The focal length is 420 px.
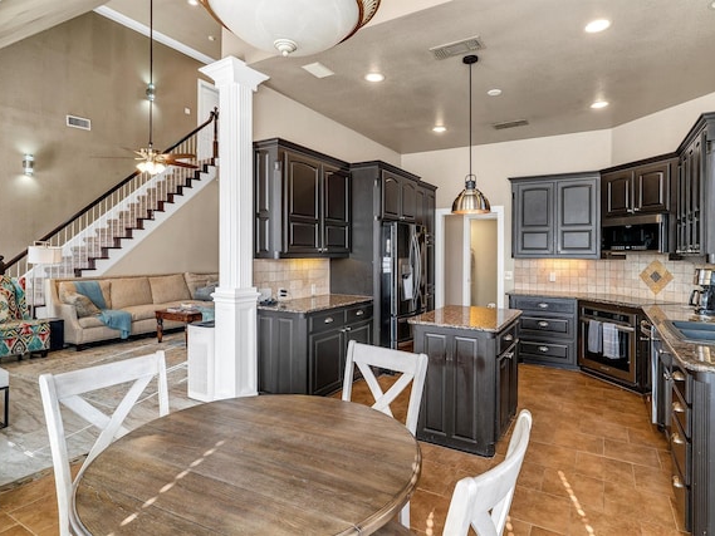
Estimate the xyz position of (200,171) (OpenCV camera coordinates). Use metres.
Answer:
(-3.25, -2.01, 8.85)

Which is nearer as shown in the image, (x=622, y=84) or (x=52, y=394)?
(x=52, y=394)

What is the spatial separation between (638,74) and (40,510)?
17.6ft

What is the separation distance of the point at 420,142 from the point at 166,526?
5811 mm

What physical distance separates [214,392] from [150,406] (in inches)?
25.8

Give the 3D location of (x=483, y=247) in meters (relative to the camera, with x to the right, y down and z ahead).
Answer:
(2.50, -0.40, 8.22)

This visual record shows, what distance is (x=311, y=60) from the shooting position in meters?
3.53

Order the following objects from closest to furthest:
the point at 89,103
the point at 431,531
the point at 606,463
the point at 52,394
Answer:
1. the point at 52,394
2. the point at 431,531
3. the point at 606,463
4. the point at 89,103

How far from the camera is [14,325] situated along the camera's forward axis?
5.42 metres

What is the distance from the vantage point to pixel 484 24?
114 inches

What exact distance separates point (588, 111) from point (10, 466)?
599cm

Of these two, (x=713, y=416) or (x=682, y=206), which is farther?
(x=682, y=206)

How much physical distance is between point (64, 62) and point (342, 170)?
6.03m

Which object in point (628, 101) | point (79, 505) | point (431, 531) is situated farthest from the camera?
point (628, 101)

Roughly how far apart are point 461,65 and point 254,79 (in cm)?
184

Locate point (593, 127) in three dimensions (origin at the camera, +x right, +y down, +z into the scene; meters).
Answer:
(2.99, -1.78, 5.18)

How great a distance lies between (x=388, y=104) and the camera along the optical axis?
456cm

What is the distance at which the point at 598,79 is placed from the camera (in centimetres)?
377

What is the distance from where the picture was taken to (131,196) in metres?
8.17

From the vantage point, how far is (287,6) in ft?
3.94

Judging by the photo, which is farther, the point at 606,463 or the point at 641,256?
the point at 641,256

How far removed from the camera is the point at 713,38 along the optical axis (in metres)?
2.98

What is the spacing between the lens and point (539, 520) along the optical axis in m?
2.18
